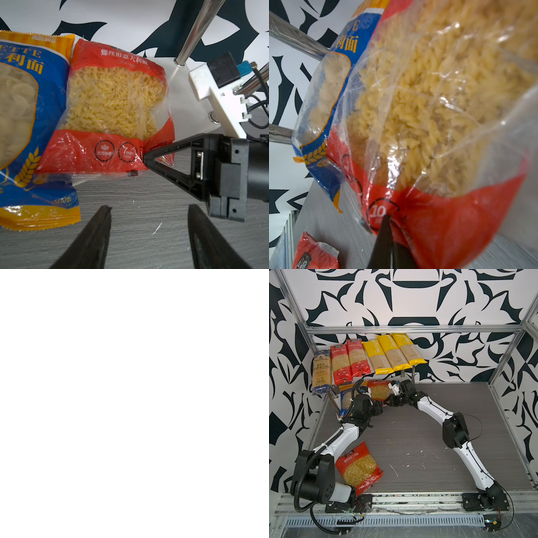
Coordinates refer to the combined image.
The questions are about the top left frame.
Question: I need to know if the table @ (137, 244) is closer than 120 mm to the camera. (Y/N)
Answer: N.

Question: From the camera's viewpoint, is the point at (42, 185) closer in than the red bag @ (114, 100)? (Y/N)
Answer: Y.

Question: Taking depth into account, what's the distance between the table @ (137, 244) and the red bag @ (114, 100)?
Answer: 205 mm.

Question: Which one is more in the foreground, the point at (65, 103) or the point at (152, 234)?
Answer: The point at (65, 103).

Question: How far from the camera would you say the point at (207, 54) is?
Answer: 394 mm.

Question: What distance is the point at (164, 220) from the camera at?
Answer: 259 mm.

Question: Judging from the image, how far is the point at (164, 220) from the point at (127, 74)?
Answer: 233 mm.

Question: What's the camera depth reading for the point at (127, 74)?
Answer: 221 mm.

